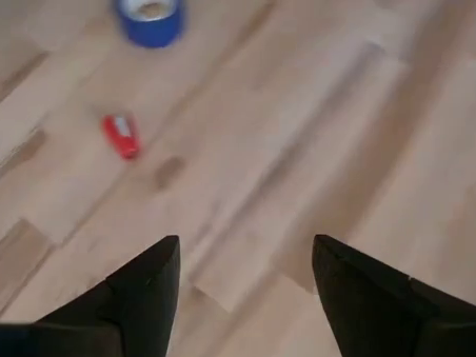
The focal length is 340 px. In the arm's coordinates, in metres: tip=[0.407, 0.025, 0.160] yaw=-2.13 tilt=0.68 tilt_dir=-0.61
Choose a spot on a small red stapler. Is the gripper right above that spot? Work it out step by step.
Small red stapler: at (120, 134)
Where the gripper would land: (222, 279)
Offset right in the picture ~ -0.084 m
Offset up in the picture ~ 0.112 m
Picture right, in the arm's axes = (cos(yaw), sin(yaw)) = (cos(-2.13), sin(-2.13)) = (-0.531, -0.848)
Picture up, in the arm's axes = (-sin(yaw), cos(yaw)) = (0.848, -0.531)
Move = offset right * picture right + offset up * picture up = -0.084 * (-0.531, -0.848) + 0.112 * (0.848, -0.531) = (0.140, 0.012) m
Goal = tip + move = (0.407, 0.025) + (0.140, 0.012) = (0.547, 0.037) m
Distance to move = sqrt(0.140**2 + 0.012**2) = 0.141 m
Lined up (within 0.02 m)? 0.141 >= 0.02, so no
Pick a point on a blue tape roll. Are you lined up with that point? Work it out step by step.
Blue tape roll: at (150, 19)
Where the gripper would land: (222, 279)
Offset right in the picture ~ -0.068 m
Offset up in the picture ~ 0.228 m
Picture right, in the arm's axes = (cos(yaw), sin(yaw)) = (cos(-2.13), sin(-2.13)) = (-0.531, -0.848)
Picture up, in the arm's axes = (-sin(yaw), cos(yaw)) = (0.848, -0.531)
Move = offset right * picture right + offset up * picture up = -0.068 * (-0.531, -0.848) + 0.228 * (0.848, -0.531) = (0.229, -0.063) m
Goal = tip + move = (0.407, 0.025) + (0.229, -0.063) = (0.636, -0.038) m
Distance to move = sqrt(0.229**2 + (-0.063)**2) = 0.238 m
Lined up (within 0.02 m)? 0.238 >= 0.02, so no
